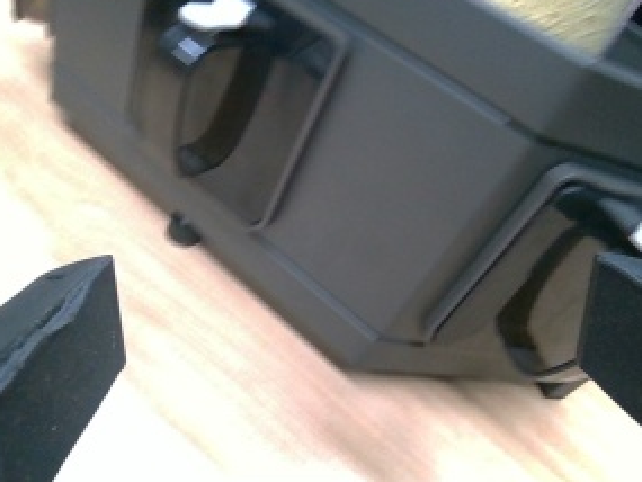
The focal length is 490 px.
### Report the point-to-point distance between the surface at (138,293) and the surface at (84,460). Report lengths in m.
0.06 m.

### What's the depth of the surface at (289,390) in this frame? Report lengths in m.
0.18 m.

### Camera-to-surface at (462,471) range? Report lengths in m.
0.19 m.

### Distance of the surface at (84,460) from the lens? Report lengths in m.
0.14 m.

### I'd like the distance from the camera to the surface at (158,289). Report lengths in m.
0.19 m.

### How far is the surface at (158,289) located from the surface at (462,471)? Report lengths in m.
0.14 m.

### What distance is there between the surface at (21,163) and the surface at (289,390)? Report lengths in m.
0.15 m.

### Find the distance between the surface at (21,163) and the camera. Report lengths in m.
0.21 m.

